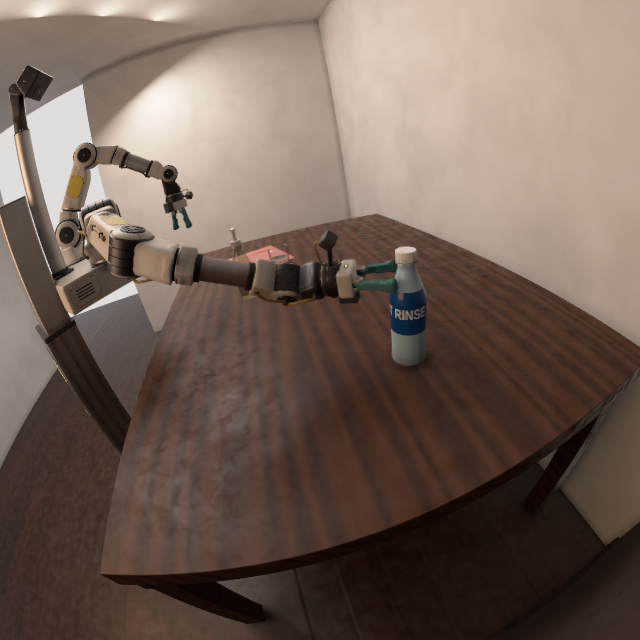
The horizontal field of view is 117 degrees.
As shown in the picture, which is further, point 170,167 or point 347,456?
point 170,167

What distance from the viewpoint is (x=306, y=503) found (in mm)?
366

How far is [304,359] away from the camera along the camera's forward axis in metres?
0.651

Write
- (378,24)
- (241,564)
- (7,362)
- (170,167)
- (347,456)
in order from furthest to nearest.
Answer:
(7,362)
(378,24)
(170,167)
(347,456)
(241,564)

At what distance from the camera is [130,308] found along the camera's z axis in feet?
10.672

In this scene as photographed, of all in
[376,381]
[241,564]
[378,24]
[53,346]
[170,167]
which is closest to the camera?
[241,564]

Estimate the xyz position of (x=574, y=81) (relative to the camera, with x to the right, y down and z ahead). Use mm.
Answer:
(653, -612, 438)

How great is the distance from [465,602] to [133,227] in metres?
1.328

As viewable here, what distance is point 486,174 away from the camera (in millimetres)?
937

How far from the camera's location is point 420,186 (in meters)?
1.400

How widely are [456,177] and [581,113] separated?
25.59 inches

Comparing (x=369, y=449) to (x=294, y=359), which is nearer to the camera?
(x=369, y=449)

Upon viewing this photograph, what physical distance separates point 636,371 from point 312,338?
0.746m

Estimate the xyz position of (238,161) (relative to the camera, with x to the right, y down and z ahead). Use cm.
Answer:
(-62.6, -121.8, 213.7)

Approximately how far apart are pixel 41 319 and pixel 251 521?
735 mm

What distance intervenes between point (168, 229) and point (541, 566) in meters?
2.962

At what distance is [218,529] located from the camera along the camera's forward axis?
339 millimetres

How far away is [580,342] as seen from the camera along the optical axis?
1.690 feet

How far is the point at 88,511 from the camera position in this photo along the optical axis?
1026 mm

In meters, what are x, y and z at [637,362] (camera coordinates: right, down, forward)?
(0.671, 0.090, 0.411)

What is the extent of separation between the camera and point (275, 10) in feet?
4.659

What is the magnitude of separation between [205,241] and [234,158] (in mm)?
703

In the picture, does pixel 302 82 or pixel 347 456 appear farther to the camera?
pixel 302 82
